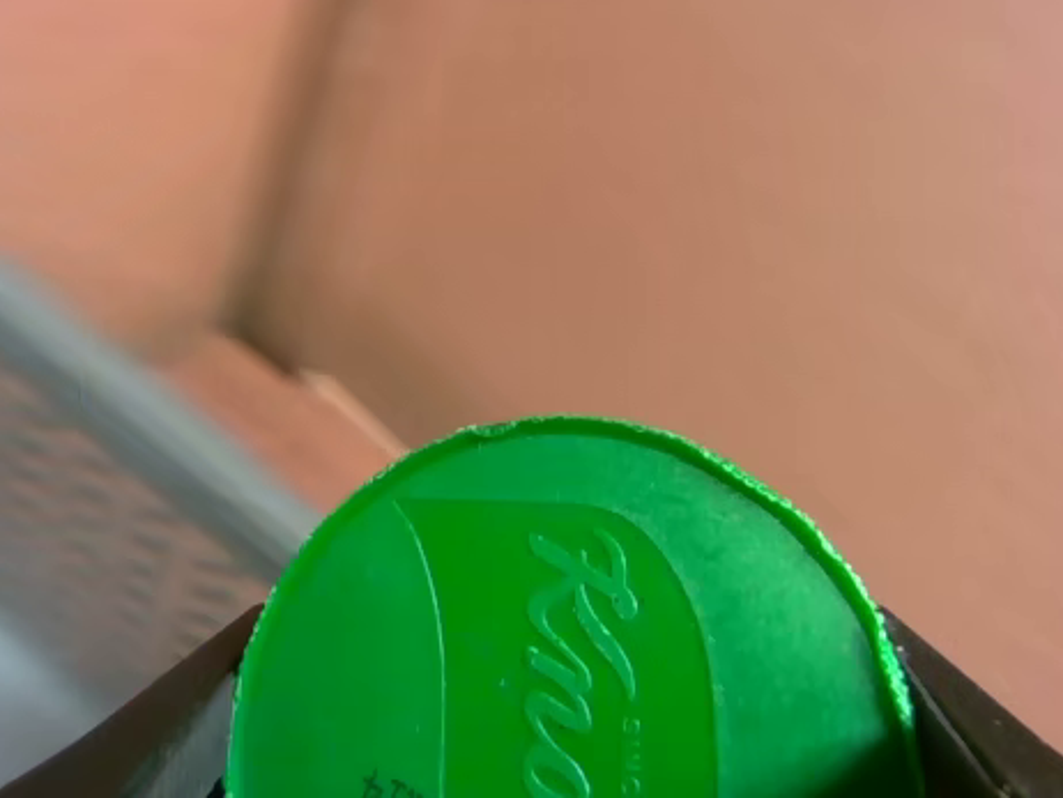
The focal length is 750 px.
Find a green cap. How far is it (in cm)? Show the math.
Position in the image: (569, 624)
Edge pixels: (268, 607), (873, 607)
Size in the image = 873 - 268 = 605 px
Physical size ~ 5.7 cm
Depth = focal length * physical size / size in the image = 750 * 5.7 / 605 = 7.1 cm
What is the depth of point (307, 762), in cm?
6.6
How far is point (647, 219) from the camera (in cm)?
48.4
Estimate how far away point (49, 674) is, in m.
0.43
